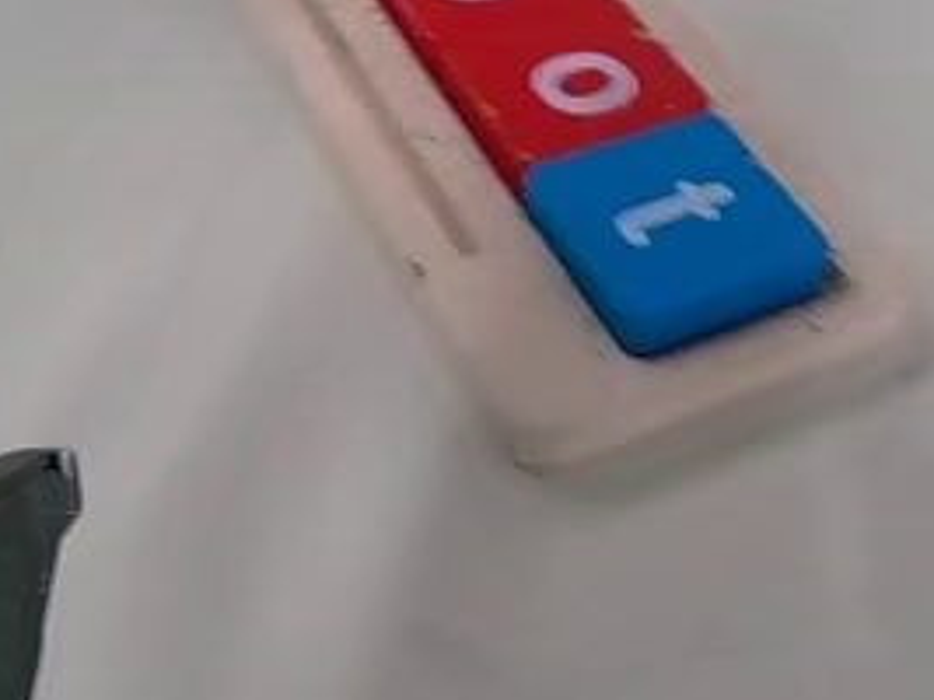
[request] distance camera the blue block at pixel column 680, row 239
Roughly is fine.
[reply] Close to 18 cm.
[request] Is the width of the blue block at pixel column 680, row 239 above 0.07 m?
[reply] no
